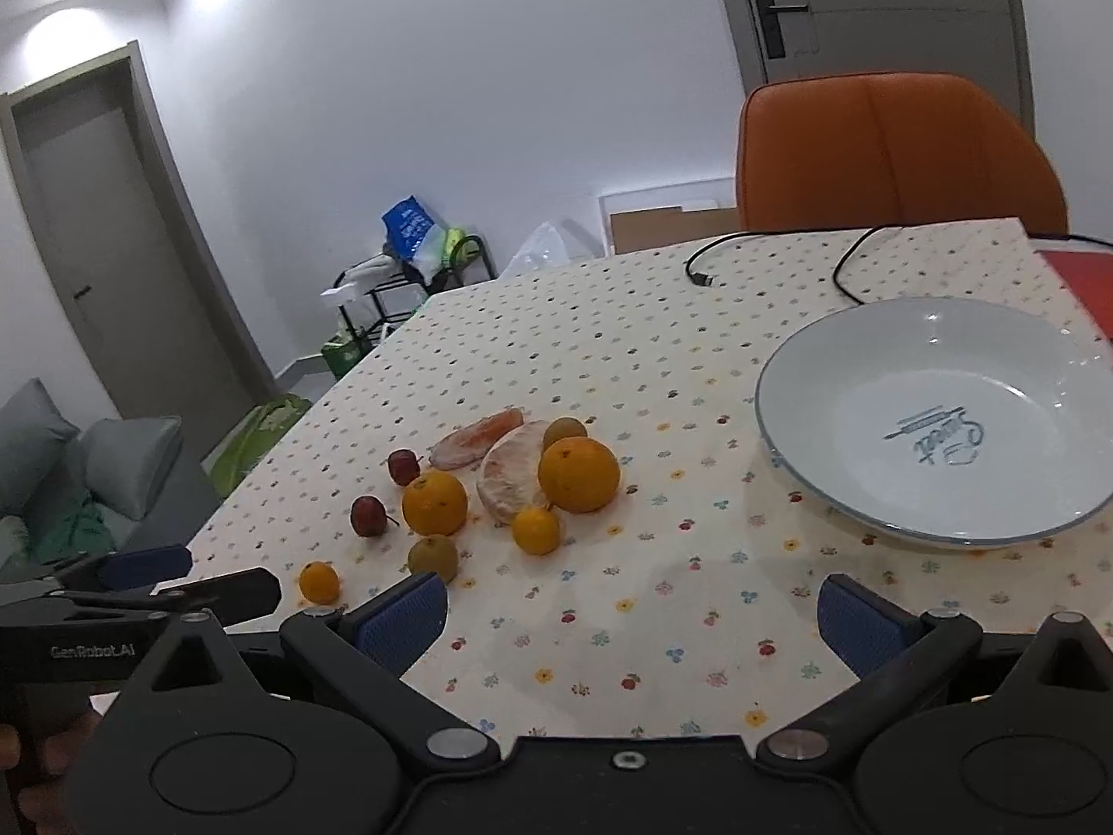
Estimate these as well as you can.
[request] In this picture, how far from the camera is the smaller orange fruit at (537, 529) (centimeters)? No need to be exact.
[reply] 29 centimeters
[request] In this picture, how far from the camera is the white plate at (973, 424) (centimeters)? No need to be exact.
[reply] 28 centimeters
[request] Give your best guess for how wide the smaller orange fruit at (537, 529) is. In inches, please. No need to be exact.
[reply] 1 inch
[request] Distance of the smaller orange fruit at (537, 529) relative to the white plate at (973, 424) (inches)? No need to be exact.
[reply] 10 inches
